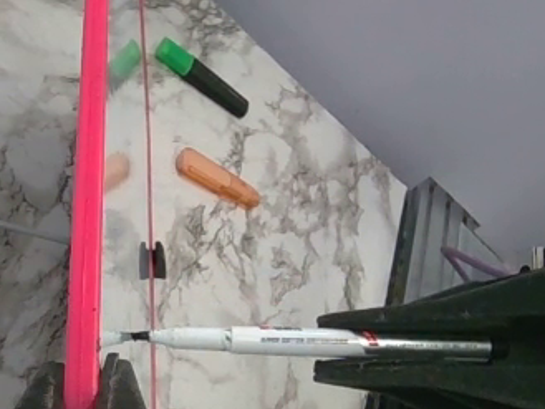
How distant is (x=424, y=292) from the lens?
0.772 m

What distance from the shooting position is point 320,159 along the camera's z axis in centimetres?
78.8

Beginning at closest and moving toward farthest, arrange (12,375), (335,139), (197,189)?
(12,375), (197,189), (335,139)

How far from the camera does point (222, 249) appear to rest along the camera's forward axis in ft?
1.938

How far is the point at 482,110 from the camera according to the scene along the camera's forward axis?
2.857 feet

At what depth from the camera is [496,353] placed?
0.270 metres

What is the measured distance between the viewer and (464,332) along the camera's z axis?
0.871 feet

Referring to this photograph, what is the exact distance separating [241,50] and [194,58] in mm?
119

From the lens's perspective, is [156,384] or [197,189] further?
[197,189]

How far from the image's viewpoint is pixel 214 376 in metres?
0.503

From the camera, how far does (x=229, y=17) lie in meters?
0.824

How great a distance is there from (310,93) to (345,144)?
0.283 feet

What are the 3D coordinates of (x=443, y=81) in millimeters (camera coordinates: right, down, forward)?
(179, -131, 861)

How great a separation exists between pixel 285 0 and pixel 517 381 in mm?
666

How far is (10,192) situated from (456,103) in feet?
1.844

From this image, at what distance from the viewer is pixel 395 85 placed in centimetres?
87.4

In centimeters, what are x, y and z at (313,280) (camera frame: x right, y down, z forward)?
(3.4, 6.9, 65.6)

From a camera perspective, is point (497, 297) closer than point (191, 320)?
Yes

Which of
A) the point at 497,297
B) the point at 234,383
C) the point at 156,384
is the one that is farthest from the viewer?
the point at 234,383

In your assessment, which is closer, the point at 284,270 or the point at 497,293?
the point at 497,293

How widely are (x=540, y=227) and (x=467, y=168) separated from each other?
116 millimetres

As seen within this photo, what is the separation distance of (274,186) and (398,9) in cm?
26.2

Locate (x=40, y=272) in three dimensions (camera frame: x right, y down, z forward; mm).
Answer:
(-149, 43, 443)
